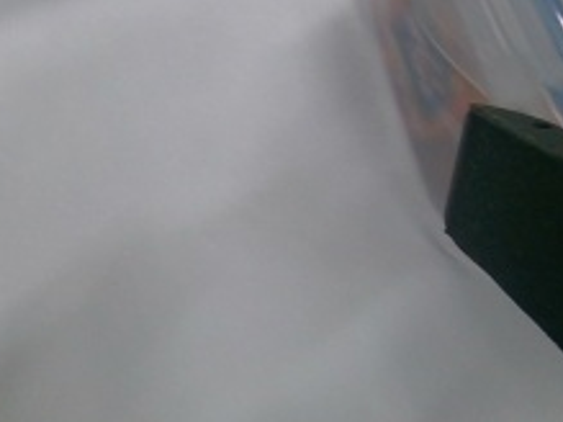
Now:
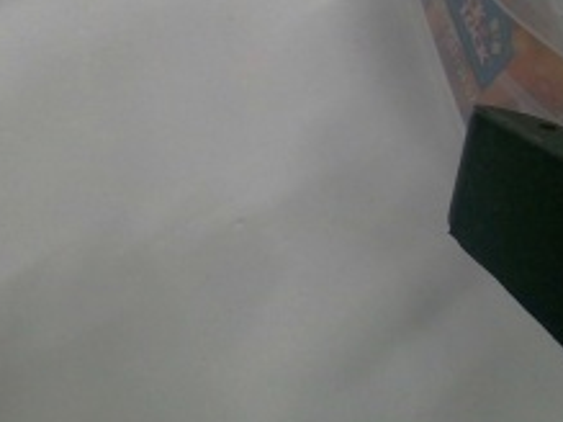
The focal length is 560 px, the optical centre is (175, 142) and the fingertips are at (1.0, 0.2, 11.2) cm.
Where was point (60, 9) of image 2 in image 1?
[50, 34]
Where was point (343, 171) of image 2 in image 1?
[310, 192]
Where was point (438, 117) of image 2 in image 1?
[391, 146]
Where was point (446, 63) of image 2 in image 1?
[397, 96]
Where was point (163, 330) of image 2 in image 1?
[155, 340]
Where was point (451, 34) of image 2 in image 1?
[402, 71]
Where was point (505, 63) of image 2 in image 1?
[444, 99]
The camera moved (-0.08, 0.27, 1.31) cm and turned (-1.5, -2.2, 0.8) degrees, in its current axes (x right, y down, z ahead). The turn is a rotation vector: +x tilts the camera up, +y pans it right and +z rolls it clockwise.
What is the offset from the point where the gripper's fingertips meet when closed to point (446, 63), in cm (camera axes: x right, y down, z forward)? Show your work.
Same point in image 1: (397, 96)
Lens distortion: small
Without the rotation = (397, 96) rotated by (1.5, 2.2, -0.8) degrees = (422, 77)
Shift in x = 422 − 446 = -24 px
Pixels from centre = 422 − 175 = 247 px
Depth = (focal length × move right − pixels from centre × move ahead) / shift = (560 × (-0.08) − 247 × 1.31) / (-24) = (-44.8 − 323.57) / (-24) = -368.37 / (-24) = 15.3 cm
Right of the camera = (x − centre x) × depth / focal length = (446 − 175) × 15.3 / 560 = 7.4 cm
Down from the camera = (y − centre y) × depth / focal length = (63 − 142) × 15.3 / 560 = -2.2 cm
From the fingertips = (right, down, depth) − fingertips = (7.4, -2.2, 15.3) − (1.0, 0.2, 11.2) = (6.4, -2.4, 4.1) cm
Between the fingers? no
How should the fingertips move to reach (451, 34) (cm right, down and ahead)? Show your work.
Same point in image 1: (402, 71)
Lens distortion: small
Without the rotation = (402, 71) rotated by (1.5, 2.2, -0.8) degrees = (427, 51)
Shift in x = 427 − 451 = -24 px
Pixels from centre = 427 − 175 = 252 px
Depth = (focal length × move right − pixels from centre × move ahead) / shift = (560 × (-0.08) − 252 × 1.31) / (-24) = (-44.8 − 330.12) / (-24) = -374.92 / (-24) = 15.6 cm
Right of the camera = (x − centre x) × depth / focal length = (451 − 175) × 15.6 / 560 = 7.7 cm
Down from the camera = (y − centre y) × depth / focal length = (34 − 142) × 15.6 / 560 = -3.0 cm
From the fingertips = (right, down, depth) − fingertips = (7.7, -3.0, 15.6) − (1.0, 0.2, 11.2) = (6.7, -3.2, 4.4) cm
Between the fingers? no
